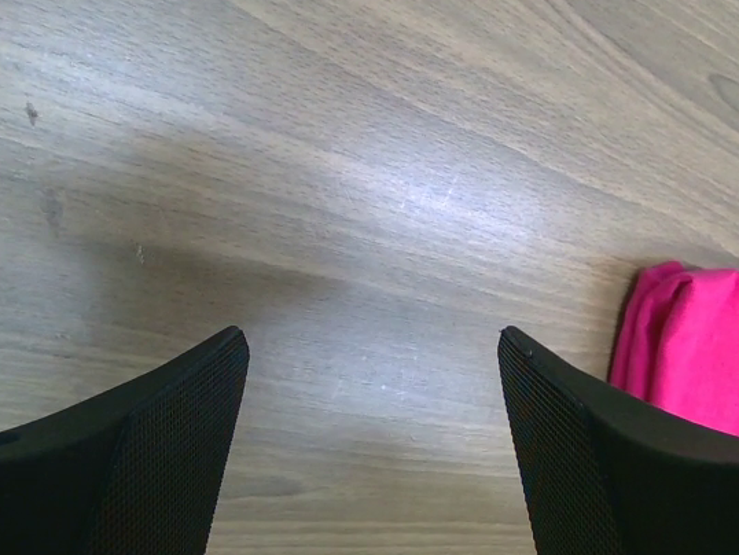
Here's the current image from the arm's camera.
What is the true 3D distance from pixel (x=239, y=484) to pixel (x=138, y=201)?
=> 10.5 cm
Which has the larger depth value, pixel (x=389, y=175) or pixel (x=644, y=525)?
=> Pixel (x=389, y=175)
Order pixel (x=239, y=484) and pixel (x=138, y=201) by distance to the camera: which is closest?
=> Pixel (x=138, y=201)
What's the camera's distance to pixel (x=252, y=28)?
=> 16.4 cm
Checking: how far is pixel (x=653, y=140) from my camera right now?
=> 23.4 cm
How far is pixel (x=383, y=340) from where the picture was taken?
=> 20.5 cm
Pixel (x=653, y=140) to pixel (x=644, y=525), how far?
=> 21.5 cm
